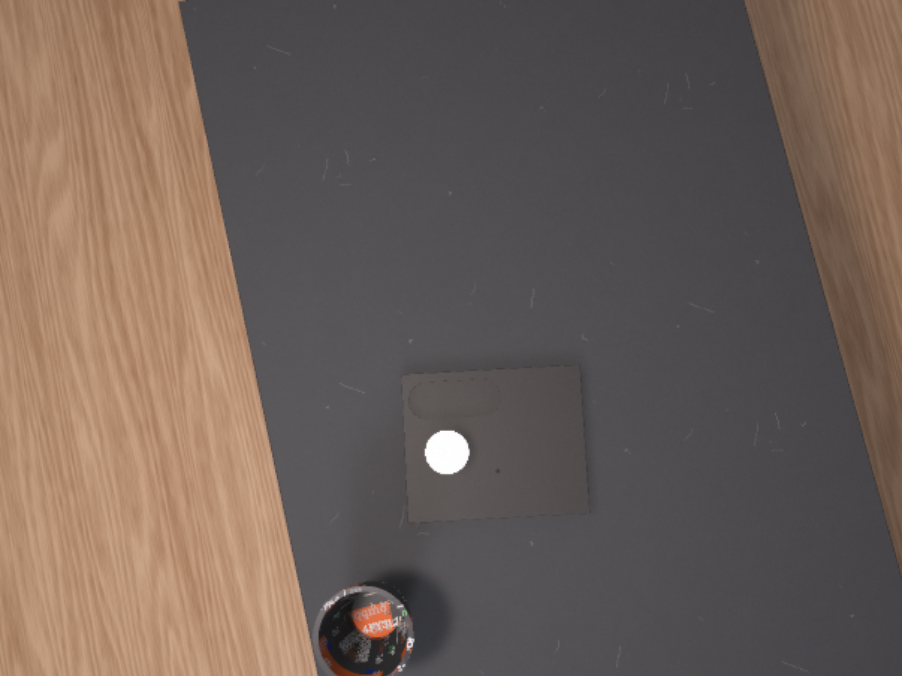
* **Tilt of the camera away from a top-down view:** 7 deg
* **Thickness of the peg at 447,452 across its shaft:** 41 millimetres
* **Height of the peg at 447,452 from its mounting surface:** 10 millimetres
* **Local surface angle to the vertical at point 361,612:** 89 deg
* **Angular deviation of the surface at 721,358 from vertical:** 90 deg
